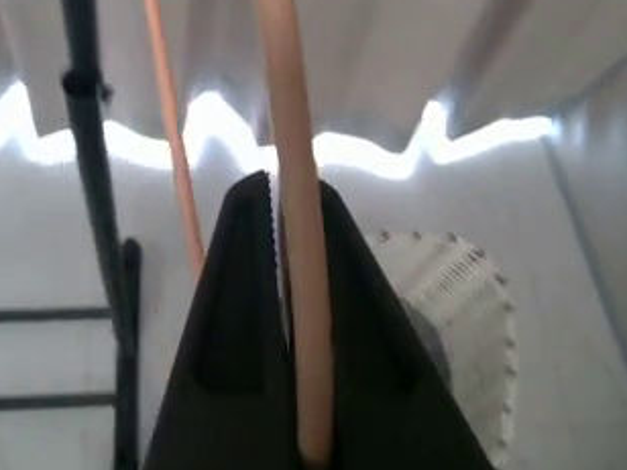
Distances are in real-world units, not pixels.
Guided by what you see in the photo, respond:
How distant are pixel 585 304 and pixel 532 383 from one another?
0.677 ft

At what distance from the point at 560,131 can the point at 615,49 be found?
8.70 inches

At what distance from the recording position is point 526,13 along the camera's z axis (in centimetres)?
109.4

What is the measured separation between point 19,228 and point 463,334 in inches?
29.22

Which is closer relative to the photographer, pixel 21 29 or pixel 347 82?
pixel 21 29

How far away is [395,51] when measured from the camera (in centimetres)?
109.7

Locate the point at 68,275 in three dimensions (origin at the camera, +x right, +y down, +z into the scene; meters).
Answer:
(-0.417, 0.070, 1.074)

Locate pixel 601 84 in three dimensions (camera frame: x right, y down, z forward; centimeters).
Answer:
(54.1, -28.9, 132.1)

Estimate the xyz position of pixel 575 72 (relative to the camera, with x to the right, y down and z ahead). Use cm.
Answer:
(48.0, -30.5, 128.4)

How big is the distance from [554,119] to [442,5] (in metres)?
0.52

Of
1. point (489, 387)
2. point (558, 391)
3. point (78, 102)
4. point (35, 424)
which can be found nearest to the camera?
point (78, 102)

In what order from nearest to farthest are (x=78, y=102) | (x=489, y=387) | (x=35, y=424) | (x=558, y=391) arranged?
(x=78, y=102) → (x=489, y=387) → (x=35, y=424) → (x=558, y=391)

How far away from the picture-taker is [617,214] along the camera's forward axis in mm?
1303

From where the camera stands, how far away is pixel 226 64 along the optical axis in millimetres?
1108

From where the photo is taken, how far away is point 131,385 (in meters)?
1.01

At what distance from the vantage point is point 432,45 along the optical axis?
1.09m

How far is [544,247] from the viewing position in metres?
1.34

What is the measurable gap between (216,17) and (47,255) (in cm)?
48.9

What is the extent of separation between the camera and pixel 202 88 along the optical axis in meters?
1.16

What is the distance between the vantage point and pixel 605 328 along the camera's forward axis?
1.31m

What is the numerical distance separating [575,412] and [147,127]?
89.5 centimetres

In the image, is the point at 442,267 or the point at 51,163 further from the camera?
the point at 51,163

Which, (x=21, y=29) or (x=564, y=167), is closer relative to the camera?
(x=21, y=29)
